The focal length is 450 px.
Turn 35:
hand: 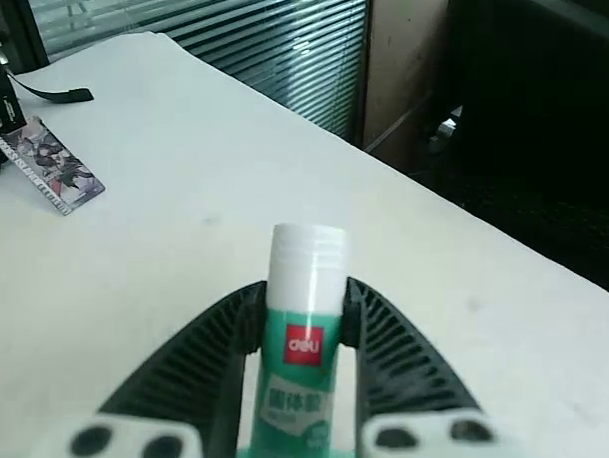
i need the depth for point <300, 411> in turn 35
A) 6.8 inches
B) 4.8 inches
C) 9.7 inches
B)

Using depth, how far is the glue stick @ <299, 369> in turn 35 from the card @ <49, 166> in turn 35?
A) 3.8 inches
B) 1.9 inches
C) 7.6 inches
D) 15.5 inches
D)

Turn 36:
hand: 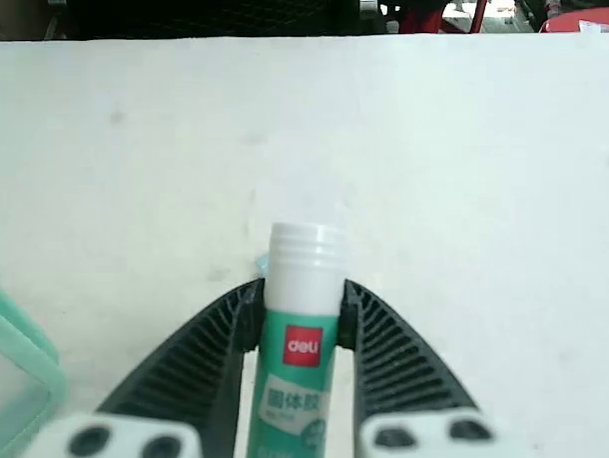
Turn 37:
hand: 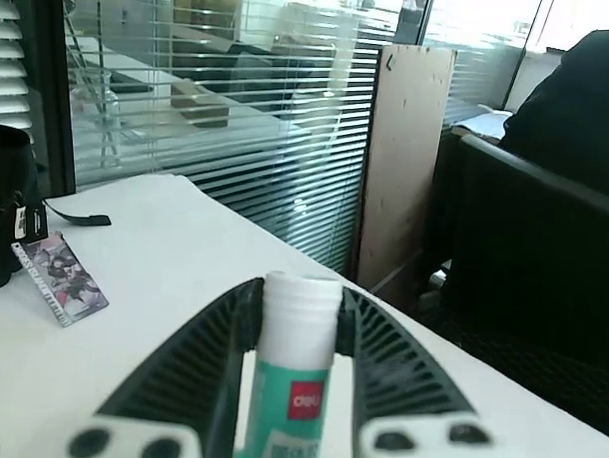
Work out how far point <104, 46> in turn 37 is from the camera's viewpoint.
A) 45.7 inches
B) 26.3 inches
B)

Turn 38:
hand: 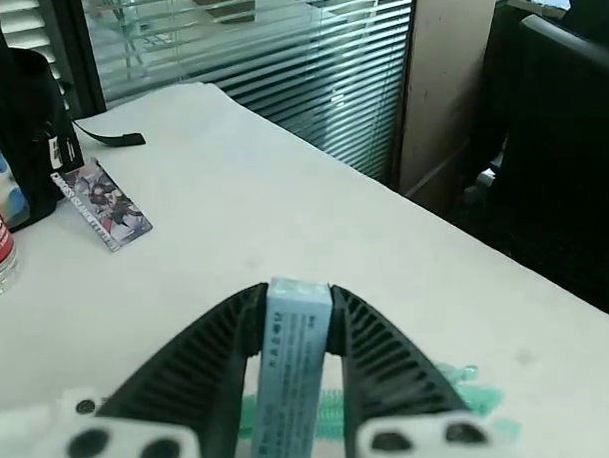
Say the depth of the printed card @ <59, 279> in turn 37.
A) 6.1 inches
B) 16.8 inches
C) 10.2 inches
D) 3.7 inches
B)

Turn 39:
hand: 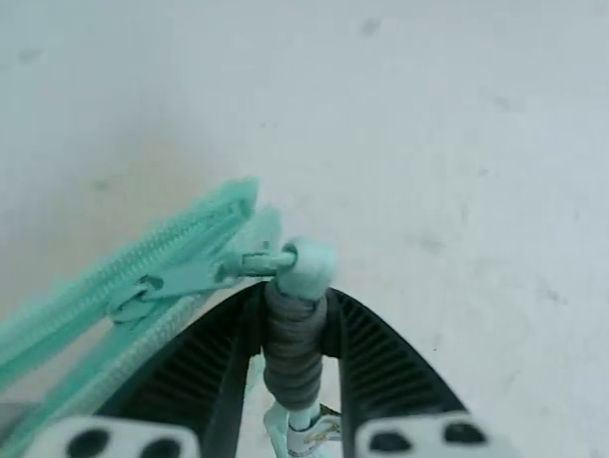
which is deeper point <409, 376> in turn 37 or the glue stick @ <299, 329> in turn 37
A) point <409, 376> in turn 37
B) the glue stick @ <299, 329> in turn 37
B)

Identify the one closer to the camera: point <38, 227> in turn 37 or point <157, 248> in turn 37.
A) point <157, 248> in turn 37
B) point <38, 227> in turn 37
B)

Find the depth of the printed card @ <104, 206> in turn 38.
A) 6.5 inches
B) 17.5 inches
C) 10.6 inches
B)

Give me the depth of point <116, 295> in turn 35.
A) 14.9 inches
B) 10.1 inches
A)

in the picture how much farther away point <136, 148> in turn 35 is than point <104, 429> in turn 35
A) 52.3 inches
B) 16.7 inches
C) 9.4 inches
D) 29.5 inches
B)

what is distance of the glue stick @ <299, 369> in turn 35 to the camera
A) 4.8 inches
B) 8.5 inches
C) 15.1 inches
A)

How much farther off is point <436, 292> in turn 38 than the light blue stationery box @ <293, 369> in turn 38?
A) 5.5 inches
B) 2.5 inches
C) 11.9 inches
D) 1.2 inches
C)

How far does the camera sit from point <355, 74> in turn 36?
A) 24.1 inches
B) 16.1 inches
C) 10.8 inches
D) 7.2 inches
B)

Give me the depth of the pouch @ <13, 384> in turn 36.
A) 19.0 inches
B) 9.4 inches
B)

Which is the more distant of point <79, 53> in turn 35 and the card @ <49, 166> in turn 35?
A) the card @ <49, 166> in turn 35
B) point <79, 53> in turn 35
B)

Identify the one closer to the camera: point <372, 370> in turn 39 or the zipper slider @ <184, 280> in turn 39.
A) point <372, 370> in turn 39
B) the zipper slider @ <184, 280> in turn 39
A)

